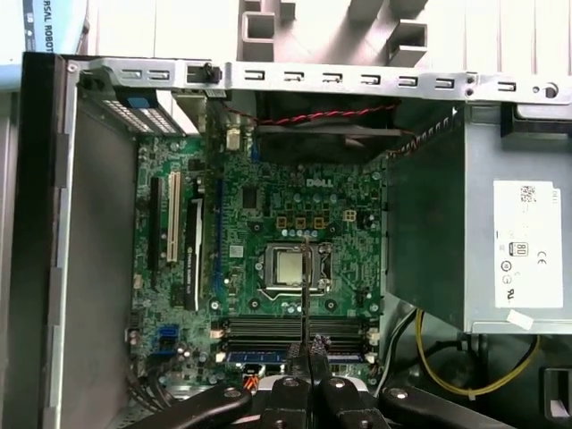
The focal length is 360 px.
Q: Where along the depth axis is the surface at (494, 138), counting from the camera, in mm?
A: 217 millimeters
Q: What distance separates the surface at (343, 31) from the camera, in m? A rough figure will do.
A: 0.37 meters
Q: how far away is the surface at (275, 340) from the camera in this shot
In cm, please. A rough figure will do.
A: 34 centimeters
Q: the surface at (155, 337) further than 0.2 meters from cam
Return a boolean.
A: True
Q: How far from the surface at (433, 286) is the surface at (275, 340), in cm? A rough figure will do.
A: 16 centimeters
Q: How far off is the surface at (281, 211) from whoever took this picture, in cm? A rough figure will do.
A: 35 centimeters
